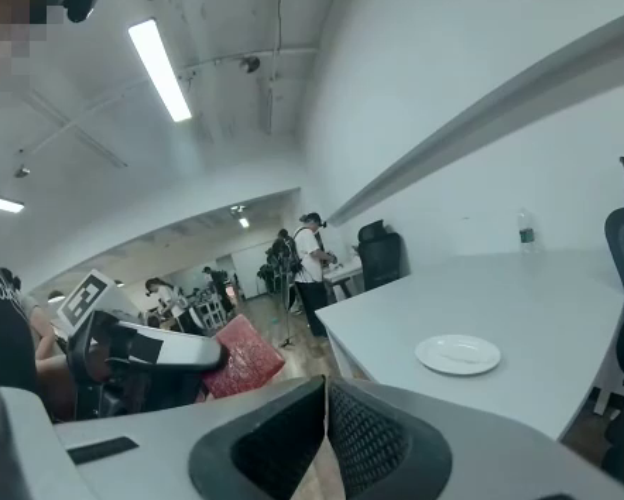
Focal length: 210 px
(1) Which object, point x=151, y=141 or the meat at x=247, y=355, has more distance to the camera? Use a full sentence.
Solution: Given point x=151, y=141 and the meat at x=247, y=355, the farther one from the lens is point x=151, y=141.
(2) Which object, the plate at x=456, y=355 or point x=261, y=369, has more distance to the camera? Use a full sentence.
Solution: Given the plate at x=456, y=355 and point x=261, y=369, the farther one from the lens is the plate at x=456, y=355.
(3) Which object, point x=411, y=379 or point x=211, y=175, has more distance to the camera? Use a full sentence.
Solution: Given point x=411, y=379 and point x=211, y=175, the farther one from the lens is point x=211, y=175.
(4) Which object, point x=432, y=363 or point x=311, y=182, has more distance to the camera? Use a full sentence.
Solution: Given point x=432, y=363 and point x=311, y=182, the farther one from the lens is point x=311, y=182.
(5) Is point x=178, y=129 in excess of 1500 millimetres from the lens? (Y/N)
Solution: Y
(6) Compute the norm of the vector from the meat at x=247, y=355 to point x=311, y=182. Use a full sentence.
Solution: Going straight from the meat at x=247, y=355 to point x=311, y=182 covers 3418 millimetres.
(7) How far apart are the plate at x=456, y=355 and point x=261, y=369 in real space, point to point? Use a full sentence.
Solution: A straight line from the plate at x=456, y=355 to point x=261, y=369 would be 380 millimetres long.
